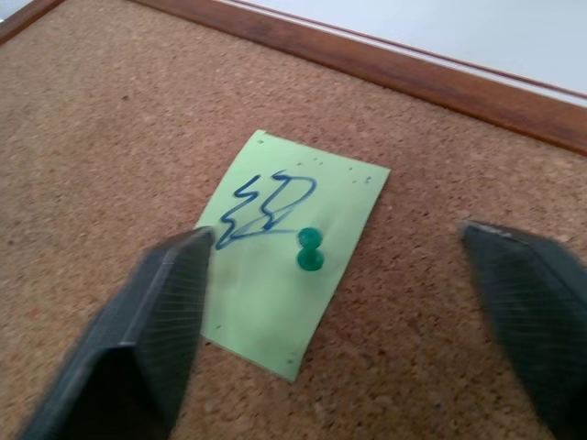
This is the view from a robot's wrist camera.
Input: From where the camera stands, is the spot at <88, 192> or the spot at <400, 201> closer?
Output: The spot at <400, 201>, it seems.
Input: The spot at <358, 313> to the spot at <450, 192>, how far?
Output: Estimated: 5.0 centimeters.
Input: Estimate the distance that separates the spot at <341, 316> and the spot at <508, 216>.
Output: My estimate is 5.8 centimeters.
Input: Estimate depth: the spot at <508, 216>.
Output: Somewhere near 10.7 centimeters.
